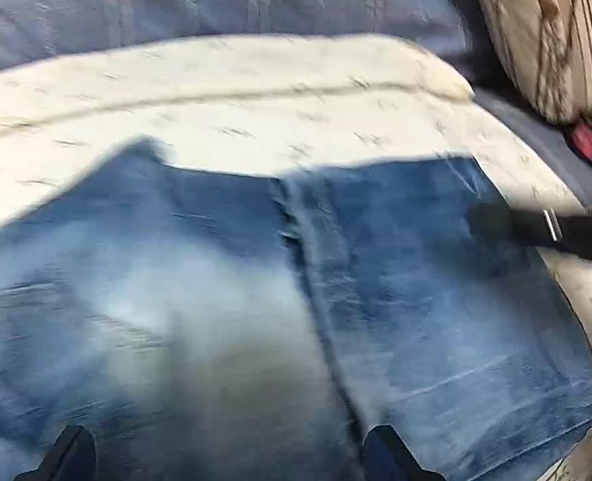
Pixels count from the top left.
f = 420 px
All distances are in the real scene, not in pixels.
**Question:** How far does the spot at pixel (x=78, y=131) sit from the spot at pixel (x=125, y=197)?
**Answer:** 13.2 cm or so.

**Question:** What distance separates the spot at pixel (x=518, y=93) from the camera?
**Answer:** Roughly 54.6 cm.

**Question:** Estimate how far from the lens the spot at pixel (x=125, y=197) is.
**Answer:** The spot at pixel (x=125, y=197) sits about 19.6 cm away.

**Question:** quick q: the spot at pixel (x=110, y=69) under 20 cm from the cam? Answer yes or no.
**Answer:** no

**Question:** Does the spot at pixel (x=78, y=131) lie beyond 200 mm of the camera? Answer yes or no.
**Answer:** yes

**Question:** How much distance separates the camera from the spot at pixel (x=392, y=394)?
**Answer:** About 17.1 cm.

